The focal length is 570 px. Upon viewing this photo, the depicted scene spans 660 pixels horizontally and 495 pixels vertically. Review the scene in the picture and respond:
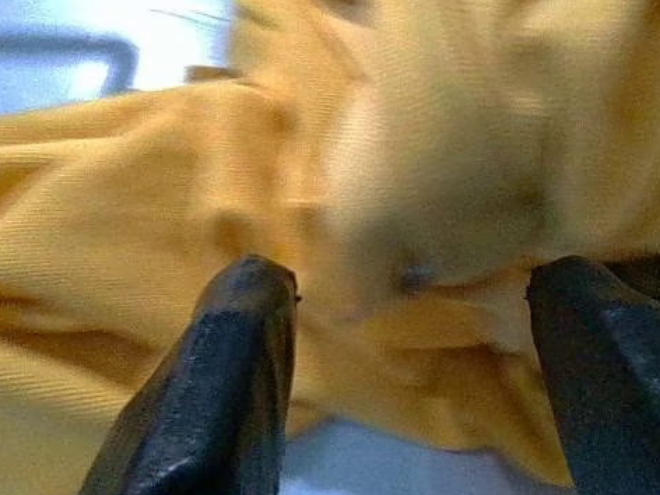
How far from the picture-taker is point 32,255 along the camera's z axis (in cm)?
11.4

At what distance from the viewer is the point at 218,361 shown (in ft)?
0.22

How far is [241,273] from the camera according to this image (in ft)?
0.28

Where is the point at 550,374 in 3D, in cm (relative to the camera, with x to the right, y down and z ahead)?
(3.4, 1.9, 8.4)

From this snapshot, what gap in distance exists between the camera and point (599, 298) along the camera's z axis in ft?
0.24

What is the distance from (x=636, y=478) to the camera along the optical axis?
62 millimetres

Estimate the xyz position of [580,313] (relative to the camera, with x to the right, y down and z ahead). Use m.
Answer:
(0.034, 0.009, 0.075)

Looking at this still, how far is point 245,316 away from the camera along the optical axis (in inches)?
2.88

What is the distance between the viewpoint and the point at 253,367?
68mm

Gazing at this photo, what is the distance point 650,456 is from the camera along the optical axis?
5.9 centimetres

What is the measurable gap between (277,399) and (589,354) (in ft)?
0.14

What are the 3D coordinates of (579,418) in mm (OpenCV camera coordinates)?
(34, 24, 75)

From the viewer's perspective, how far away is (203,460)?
0.190 feet

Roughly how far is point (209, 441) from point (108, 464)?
0.01 meters
